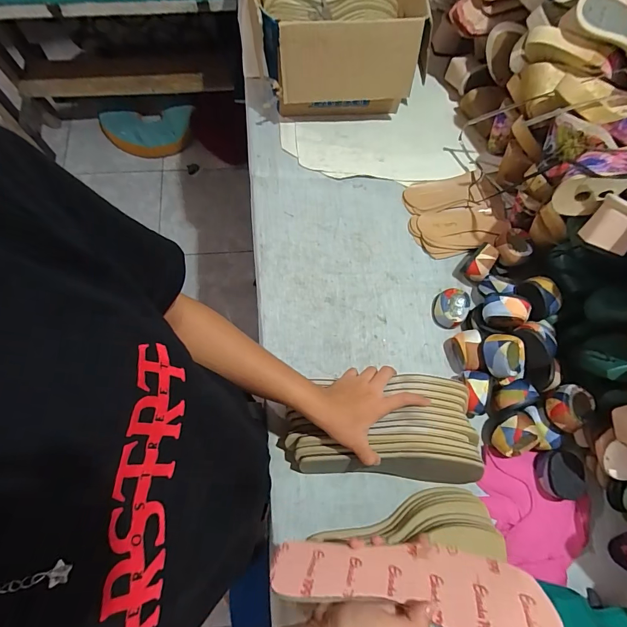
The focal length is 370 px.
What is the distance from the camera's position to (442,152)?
2.356 feet

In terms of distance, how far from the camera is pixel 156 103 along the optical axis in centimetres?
147.7

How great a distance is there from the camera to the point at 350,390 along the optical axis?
18.47 inches

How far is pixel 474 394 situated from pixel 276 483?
0.30m

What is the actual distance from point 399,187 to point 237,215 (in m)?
0.94

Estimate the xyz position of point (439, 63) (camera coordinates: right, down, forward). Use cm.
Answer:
(27.8, -55.4, 82.6)

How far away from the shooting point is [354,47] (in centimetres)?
59.7

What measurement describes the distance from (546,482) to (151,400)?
556 mm

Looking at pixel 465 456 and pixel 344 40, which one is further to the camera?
pixel 344 40

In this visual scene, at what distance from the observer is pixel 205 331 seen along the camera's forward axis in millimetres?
402

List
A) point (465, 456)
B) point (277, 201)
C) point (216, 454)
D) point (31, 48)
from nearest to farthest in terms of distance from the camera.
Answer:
1. point (216, 454)
2. point (465, 456)
3. point (277, 201)
4. point (31, 48)

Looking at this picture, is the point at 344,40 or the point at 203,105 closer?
the point at 344,40

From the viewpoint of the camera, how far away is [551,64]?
553 millimetres

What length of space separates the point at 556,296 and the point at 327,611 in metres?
0.49

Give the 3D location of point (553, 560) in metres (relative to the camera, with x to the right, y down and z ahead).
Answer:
(0.322, 0.331, 0.500)

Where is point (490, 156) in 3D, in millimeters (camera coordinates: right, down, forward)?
(341, -302, 720)

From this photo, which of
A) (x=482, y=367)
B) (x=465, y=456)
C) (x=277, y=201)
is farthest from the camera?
(x=277, y=201)

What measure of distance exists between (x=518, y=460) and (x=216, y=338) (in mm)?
461

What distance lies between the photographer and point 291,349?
58.2cm

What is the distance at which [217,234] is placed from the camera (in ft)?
4.86

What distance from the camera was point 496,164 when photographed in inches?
28.23

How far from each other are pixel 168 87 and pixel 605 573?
178.1cm

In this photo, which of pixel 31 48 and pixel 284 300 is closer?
pixel 284 300
